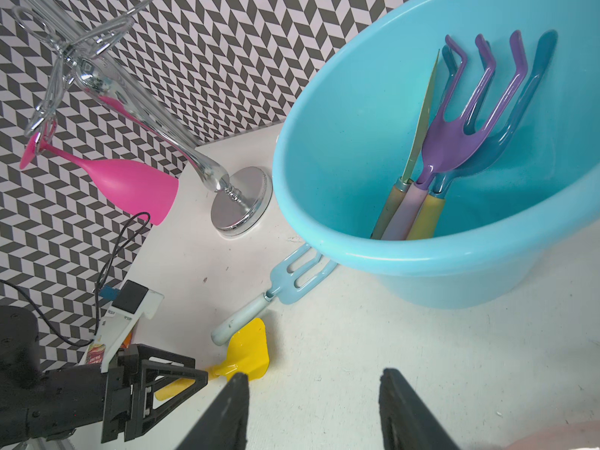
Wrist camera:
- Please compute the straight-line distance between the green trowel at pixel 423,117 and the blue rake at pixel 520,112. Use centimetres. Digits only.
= 6.8
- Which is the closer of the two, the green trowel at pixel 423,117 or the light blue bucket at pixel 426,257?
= light blue bucket
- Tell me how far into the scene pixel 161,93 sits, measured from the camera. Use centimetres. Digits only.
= 69.2
